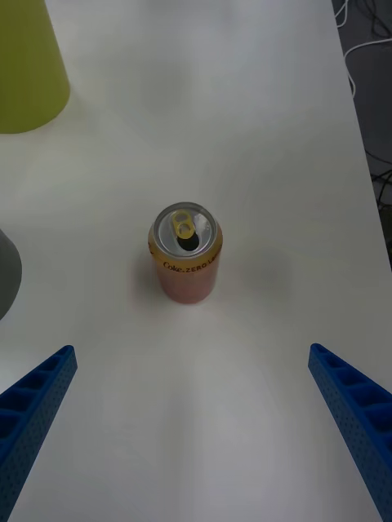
<question>How wide is the can, for grasping purposes? Measure in inches. Return JSON.</question>
<answer>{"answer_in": 2.3}</answer>
<question>Which of the green bin and the can is the camera farther from? Return JSON.</question>
<answer>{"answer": "green bin"}</answer>
<question>distance the green bin at pixel x=29, y=70 and the can at pixel x=185, y=262
Measure in inches. Return JSON.</question>
<answer>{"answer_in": 14.2}</answer>
